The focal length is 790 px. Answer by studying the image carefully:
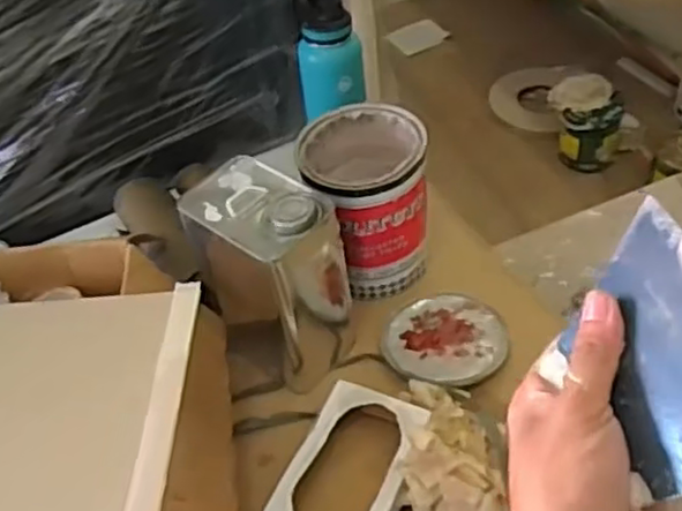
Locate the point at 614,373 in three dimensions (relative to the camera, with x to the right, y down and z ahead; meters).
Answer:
(0.127, 0.054, 0.369)

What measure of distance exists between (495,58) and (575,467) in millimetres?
2576

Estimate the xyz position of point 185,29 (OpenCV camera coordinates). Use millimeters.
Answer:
(-211, -307, 1060)

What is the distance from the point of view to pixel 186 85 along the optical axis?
111.6 centimetres

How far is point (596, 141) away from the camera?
2.219 meters

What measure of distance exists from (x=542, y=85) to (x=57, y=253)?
1.897 metres

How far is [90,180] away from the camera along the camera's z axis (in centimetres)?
119.0

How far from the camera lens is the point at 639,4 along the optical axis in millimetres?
2430

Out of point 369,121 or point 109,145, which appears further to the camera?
point 109,145

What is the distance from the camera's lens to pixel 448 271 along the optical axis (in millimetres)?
1196

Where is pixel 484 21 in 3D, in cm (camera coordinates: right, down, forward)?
(50.5, -82.5, 271.6)

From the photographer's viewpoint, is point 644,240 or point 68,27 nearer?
point 644,240

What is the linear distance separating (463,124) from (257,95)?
162.8 cm

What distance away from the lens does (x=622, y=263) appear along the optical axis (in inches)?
15.46

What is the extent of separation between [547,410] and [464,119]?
2.500 m

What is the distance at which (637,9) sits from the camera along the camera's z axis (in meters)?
2.451

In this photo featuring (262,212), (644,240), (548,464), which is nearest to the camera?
(548,464)

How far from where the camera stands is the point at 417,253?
105.2 centimetres

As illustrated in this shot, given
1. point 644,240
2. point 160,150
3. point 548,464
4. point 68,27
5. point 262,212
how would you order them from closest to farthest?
point 548,464, point 644,240, point 262,212, point 68,27, point 160,150

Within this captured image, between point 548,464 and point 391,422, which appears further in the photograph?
point 391,422

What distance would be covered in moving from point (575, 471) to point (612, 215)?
42.22 inches

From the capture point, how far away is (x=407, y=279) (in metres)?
1.059

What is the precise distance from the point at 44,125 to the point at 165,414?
22.49 inches
